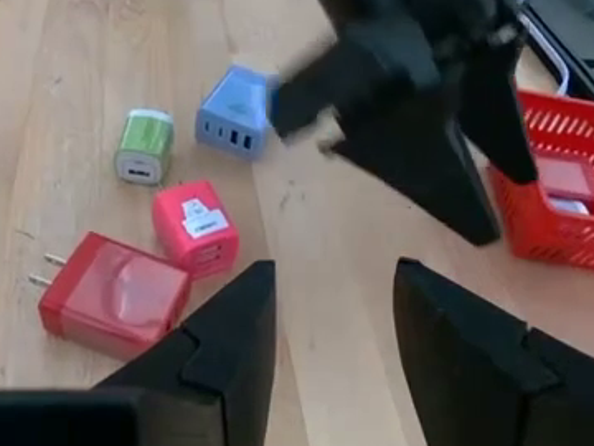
> With 46 cm more along my pointing direction, would I still be short of the blue block at [233, 111]?
nope
> Where's the red plug block at [111, 304] relative to you, gripper frame, all three ways? No need to be exact.
left by 9 cm / down by 7 cm / forward by 10 cm
> Relative to the TCP, is the blue block at [233, 111] off to the right?
nope
